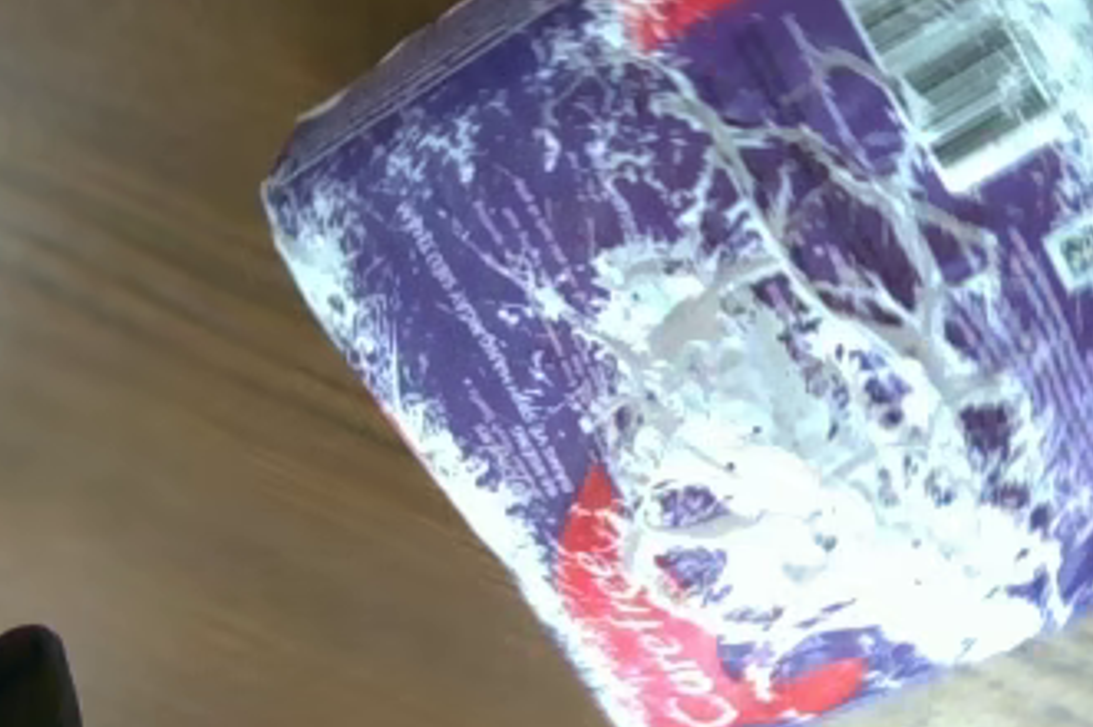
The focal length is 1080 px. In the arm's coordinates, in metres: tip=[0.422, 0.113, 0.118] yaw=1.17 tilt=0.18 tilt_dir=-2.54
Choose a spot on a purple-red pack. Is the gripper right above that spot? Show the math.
Purple-red pack: pixel (754, 249)
Spot straight below the gripper: (668, 412)
Offset right in the image ≈ 0.010 m
Offset up in the image ≈ 0.024 m
Image right, in the arm's axes = (cos(yaw), sin(yaw)) = (cos(1.17), sin(1.17)) = (0.390, 0.921)
Image up, in the arm's axes = (-sin(yaw), cos(yaw)) = (-0.921, 0.390)
Move = offset right × image right + offset up × image up = 0.010 × (0.390, 0.921) + 0.024 × (-0.921, 0.390) = (-0.018, 0.019) m
Goal = tip + move = (0.422, 0.113) + (-0.018, 0.019) = (0.404, 0.132) m
Length of the move = √((-0.018)² + 0.019²) = 0.026 m
Lined up (within 0.02 m)? 0.026 ≥ 0.02, so no
